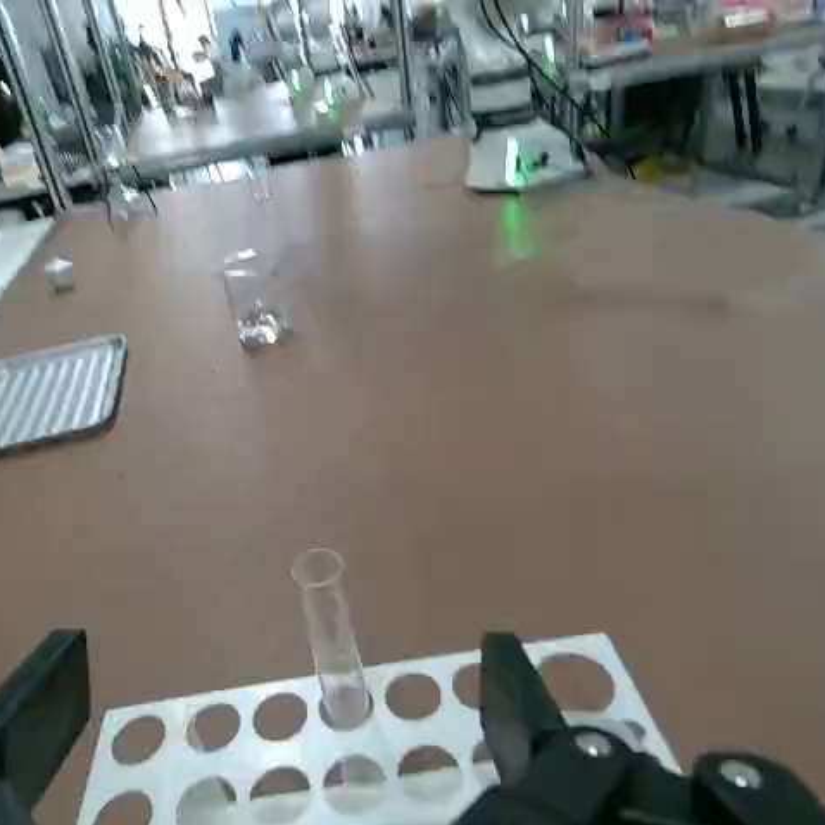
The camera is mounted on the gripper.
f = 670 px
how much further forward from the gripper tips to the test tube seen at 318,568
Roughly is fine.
Approximately 0.10 metres
